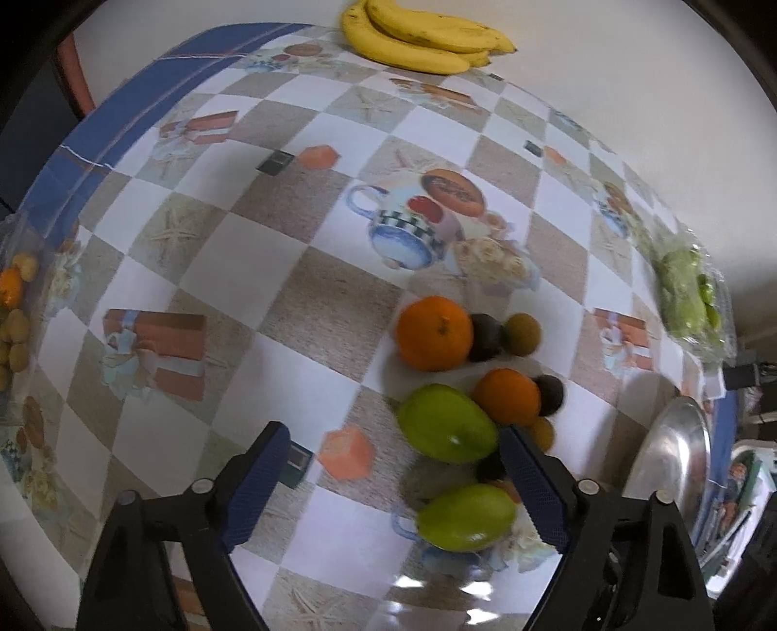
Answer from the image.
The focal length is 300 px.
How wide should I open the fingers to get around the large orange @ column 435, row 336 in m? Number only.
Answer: 0.039
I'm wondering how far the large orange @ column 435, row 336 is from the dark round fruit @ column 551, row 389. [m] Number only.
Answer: 0.084
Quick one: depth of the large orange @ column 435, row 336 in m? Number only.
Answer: 0.141
